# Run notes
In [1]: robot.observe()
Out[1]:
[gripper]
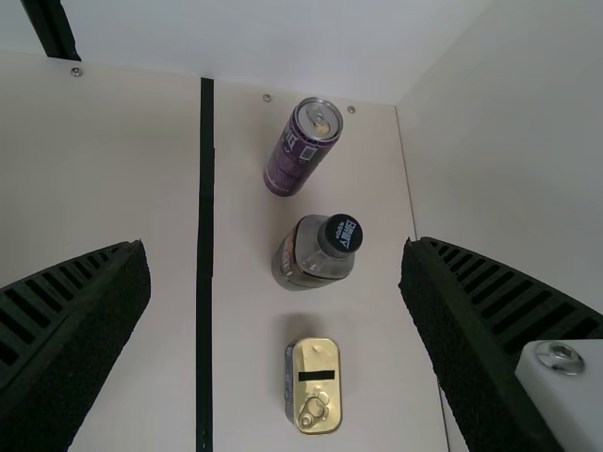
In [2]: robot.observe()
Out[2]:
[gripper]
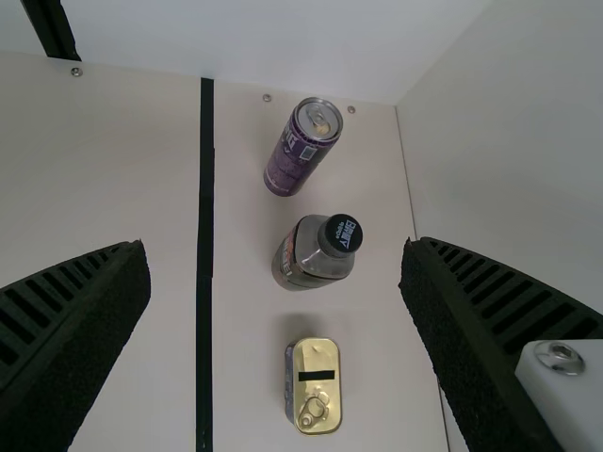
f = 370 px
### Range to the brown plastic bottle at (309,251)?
36.4 centimetres

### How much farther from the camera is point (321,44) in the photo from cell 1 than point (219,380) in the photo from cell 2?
7.3 centimetres

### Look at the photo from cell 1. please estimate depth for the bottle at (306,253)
36.6 centimetres

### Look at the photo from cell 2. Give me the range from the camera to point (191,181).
48.6 centimetres

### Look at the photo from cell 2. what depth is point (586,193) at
33.7 centimetres

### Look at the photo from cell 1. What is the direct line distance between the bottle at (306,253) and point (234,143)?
23.4 centimetres

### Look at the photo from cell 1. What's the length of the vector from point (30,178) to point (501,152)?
55.1 centimetres

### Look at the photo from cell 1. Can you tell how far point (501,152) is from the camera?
42.7 centimetres

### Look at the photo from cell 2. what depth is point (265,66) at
52.7 centimetres

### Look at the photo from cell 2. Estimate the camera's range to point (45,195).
42.8 centimetres

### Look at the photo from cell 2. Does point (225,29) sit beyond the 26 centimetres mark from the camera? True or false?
true

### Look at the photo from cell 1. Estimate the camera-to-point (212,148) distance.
51.0 centimetres

